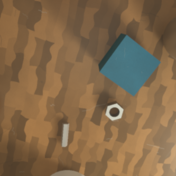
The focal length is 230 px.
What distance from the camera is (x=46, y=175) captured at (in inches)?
12.07

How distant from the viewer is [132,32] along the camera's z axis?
0.257 metres

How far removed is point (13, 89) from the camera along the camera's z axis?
0.277 meters

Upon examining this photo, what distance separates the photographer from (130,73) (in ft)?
0.740

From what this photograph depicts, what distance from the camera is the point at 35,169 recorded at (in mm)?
304

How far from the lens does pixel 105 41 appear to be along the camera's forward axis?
26.0 cm

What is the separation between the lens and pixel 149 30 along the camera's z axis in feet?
0.841

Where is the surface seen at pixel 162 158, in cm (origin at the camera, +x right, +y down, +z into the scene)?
(10.0, 9.5, 29.8)

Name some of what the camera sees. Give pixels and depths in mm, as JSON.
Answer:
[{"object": "nut", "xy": [115, 115], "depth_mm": 277}, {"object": "block", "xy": [128, 64], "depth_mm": 223}]

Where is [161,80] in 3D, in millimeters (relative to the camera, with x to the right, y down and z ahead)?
(89, -9, 271)

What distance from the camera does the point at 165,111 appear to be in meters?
0.281
